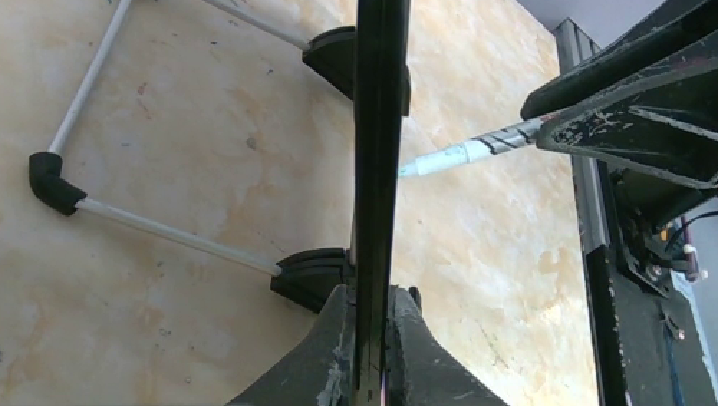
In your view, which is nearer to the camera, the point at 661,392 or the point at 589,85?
the point at 589,85

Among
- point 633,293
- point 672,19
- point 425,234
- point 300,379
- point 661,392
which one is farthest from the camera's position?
point 633,293

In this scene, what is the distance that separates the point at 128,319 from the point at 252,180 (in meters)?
0.096

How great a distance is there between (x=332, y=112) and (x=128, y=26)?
0.119m

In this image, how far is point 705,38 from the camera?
224 mm

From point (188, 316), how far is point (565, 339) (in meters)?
0.258

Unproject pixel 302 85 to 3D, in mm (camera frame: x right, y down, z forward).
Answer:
(-32, -68, 361)

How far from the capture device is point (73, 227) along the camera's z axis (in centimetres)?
22.7

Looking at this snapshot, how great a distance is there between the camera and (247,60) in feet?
1.117

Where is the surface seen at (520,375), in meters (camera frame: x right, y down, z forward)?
(0.092, 0.098, 0.347)

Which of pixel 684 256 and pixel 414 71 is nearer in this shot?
pixel 414 71

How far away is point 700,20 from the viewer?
0.235 m

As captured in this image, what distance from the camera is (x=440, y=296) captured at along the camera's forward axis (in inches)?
13.28

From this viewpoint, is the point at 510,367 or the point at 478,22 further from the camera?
the point at 478,22

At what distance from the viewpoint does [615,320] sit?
0.435 m

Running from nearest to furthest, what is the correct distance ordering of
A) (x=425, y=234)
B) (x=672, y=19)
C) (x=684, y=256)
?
(x=672, y=19), (x=425, y=234), (x=684, y=256)

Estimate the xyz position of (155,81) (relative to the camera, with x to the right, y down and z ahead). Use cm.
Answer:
(-9.4, -5.6, 29.1)

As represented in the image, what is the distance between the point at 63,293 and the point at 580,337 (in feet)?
1.060

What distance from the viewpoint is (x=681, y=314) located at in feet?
1.675

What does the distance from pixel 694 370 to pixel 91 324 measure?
0.448 meters

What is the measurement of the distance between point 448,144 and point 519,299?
11.8cm

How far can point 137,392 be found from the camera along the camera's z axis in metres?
0.209

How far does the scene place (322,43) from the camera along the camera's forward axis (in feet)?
1.161
